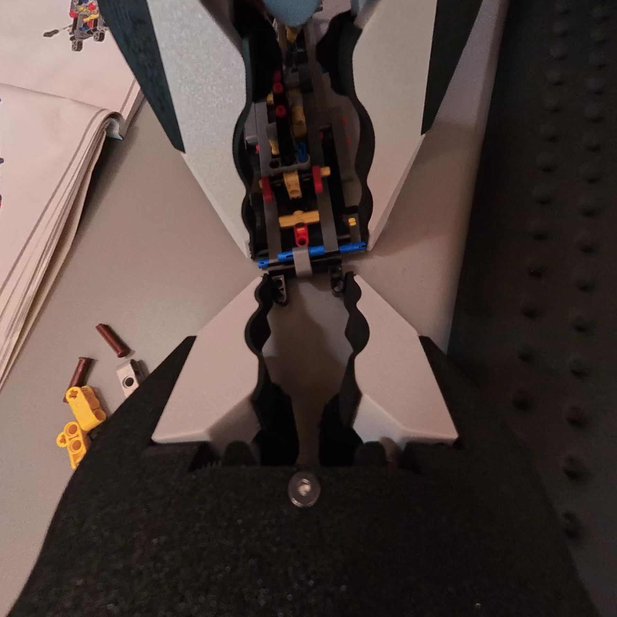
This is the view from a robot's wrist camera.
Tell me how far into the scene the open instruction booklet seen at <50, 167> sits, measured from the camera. 6.4in.
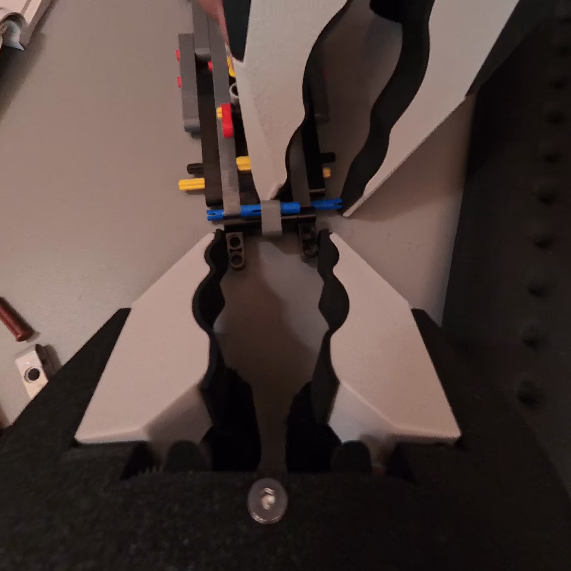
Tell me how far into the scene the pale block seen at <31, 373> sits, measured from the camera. 5.0in.
